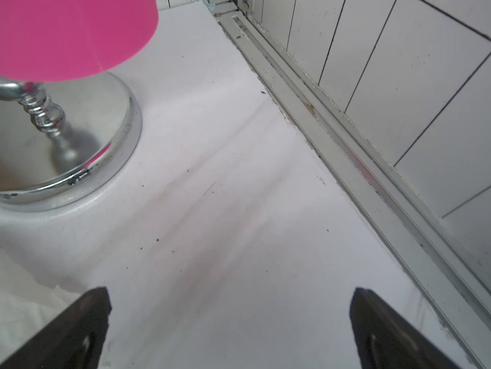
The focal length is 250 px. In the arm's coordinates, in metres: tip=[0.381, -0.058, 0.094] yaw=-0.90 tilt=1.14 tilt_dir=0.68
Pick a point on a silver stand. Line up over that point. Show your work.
Silver stand: pixel (49, 150)
Spot straight below the gripper: (235, 332)
Error right in the picture ≈ -0.154 m
Error up in the picture ≈ 0.116 m
Picture right, in the arm's axes = (cos(yaw), sin(yaw)) = (cos(-0.90), sin(-0.90)) = (0.622, -0.783)
Picture up, in the arm's axes = (-sin(yaw), cos(yaw)) = (0.783, 0.622)
Move = error right · picture right + error up · picture up = -0.154 · (0.622, -0.783) + 0.116 · (0.783, 0.622) = (-0.005, 0.193) m
Goal = tip + move = (0.381, -0.058) + (-0.005, 0.193) = (0.376, 0.135) m
Distance to move = √((-0.005)² + 0.193²) = 0.193 m
Lined up to begin with (within 0.02 m)? 0.193 ≥ 0.02, so no
